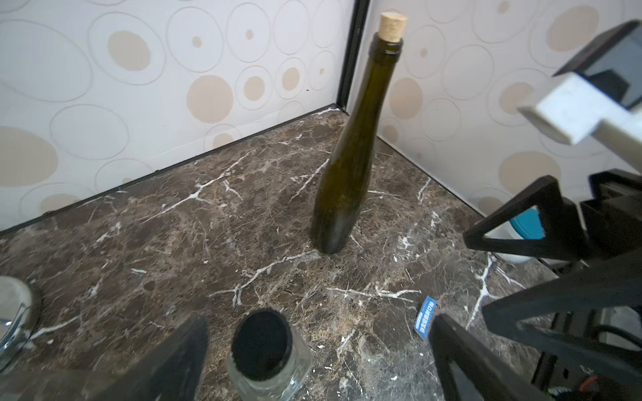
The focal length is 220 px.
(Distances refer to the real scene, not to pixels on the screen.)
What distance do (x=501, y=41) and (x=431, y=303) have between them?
486 millimetres

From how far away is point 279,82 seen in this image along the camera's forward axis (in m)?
0.60

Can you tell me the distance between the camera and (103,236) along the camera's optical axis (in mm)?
401

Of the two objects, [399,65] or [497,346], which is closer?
[497,346]

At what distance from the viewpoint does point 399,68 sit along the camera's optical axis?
610mm

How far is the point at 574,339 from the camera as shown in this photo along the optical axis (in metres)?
0.11

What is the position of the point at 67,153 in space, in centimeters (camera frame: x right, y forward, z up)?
(-45.5, 40.5, 7.8)

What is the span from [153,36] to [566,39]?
2.298 ft

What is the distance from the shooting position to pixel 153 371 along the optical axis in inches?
2.57

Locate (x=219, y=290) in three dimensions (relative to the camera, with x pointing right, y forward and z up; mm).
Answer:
(-163, 370, -140)

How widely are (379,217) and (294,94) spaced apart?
0.42 m

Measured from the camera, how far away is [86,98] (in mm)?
380

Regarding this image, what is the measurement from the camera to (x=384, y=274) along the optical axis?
41.9 cm

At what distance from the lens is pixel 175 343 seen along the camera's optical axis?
0.08 meters

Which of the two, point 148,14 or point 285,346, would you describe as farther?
point 148,14

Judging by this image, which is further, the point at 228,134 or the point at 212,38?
the point at 228,134

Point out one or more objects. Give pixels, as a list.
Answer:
- blue label [425,320]
- clear bottle [269,354]

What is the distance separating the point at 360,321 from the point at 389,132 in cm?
54.8
